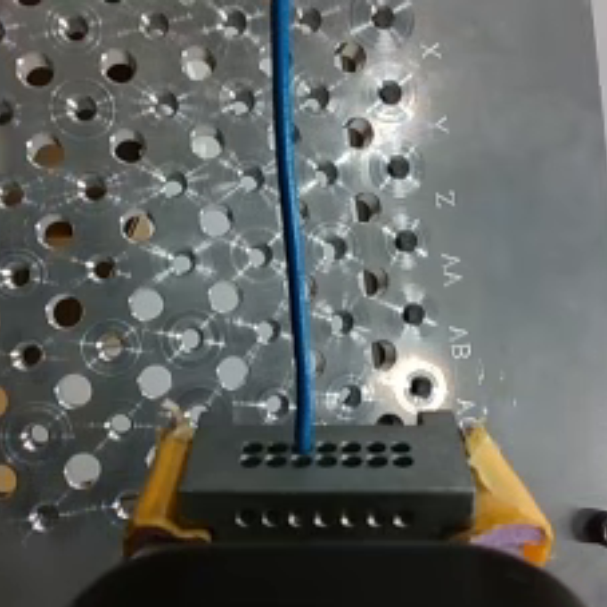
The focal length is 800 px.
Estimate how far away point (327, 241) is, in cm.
21.6
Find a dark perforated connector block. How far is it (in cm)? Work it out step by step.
Pixel: (378, 488)
Edge pixels: (185, 475), (469, 475)
Apparent span = 469 − 185 = 284 px
True span ≈ 4.0 cm
Depth = focal length × true span ÷ apparent span = 800 × 4.0 ÷ 284 = 11.3 cm
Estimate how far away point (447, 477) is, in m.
0.113
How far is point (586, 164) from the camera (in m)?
0.229
